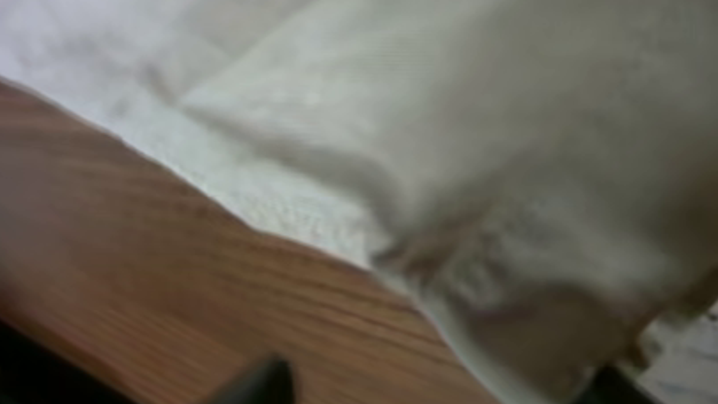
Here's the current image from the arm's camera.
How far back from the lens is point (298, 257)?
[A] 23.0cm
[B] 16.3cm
B
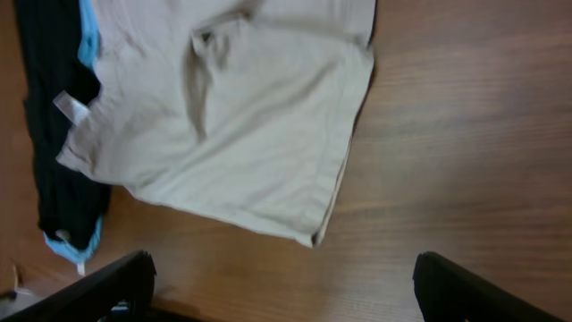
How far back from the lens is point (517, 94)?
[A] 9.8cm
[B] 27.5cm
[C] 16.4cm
B
